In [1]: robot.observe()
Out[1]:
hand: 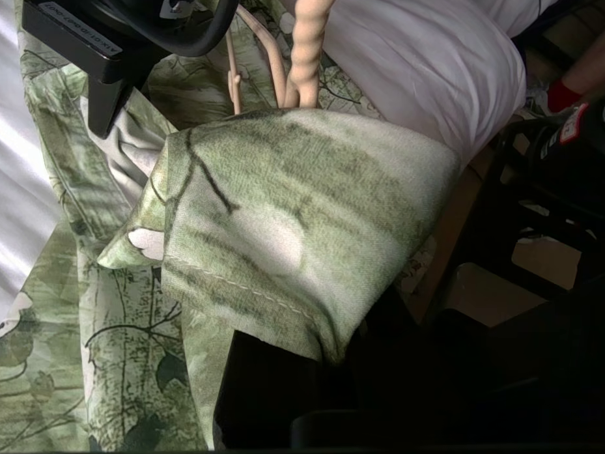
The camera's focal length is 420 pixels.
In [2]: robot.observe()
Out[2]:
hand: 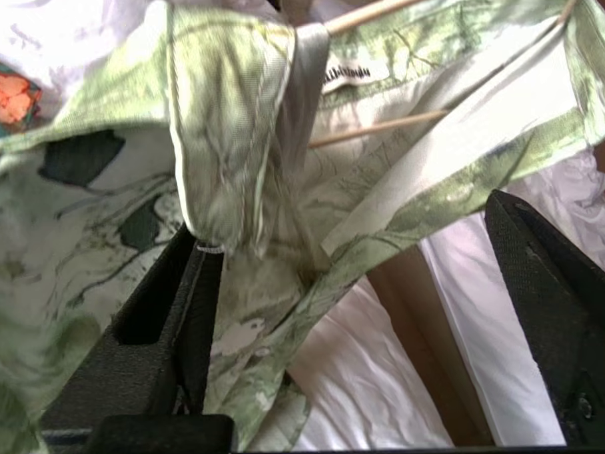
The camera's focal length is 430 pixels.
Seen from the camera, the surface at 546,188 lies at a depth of 149.7 cm.
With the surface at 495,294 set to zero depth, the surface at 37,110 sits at -47.0 cm.
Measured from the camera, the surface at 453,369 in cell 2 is 132.3 cm away.
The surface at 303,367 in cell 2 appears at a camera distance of 71.8 cm.
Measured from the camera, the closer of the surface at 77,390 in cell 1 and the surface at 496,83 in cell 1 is the surface at 77,390 in cell 1.
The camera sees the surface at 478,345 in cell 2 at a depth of 125.4 cm.
